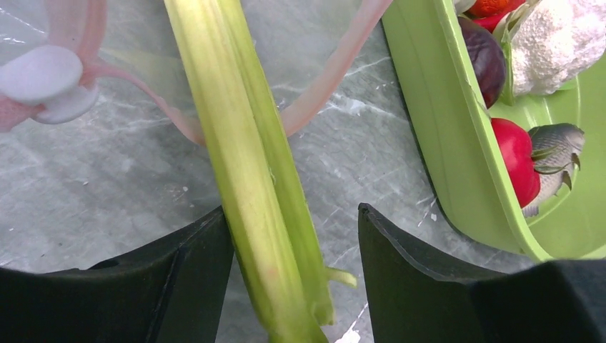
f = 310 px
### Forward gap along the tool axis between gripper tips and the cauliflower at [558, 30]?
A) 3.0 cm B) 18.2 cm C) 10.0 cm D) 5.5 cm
B

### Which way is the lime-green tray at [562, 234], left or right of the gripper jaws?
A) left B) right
B

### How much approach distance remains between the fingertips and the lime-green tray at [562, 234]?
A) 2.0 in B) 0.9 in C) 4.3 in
A

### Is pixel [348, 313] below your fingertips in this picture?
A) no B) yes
B

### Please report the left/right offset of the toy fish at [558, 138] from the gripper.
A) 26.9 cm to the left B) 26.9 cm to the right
B

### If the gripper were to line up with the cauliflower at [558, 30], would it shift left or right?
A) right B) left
A

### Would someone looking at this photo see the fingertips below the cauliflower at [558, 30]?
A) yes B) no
A

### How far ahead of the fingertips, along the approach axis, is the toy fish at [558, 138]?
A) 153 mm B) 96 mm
A

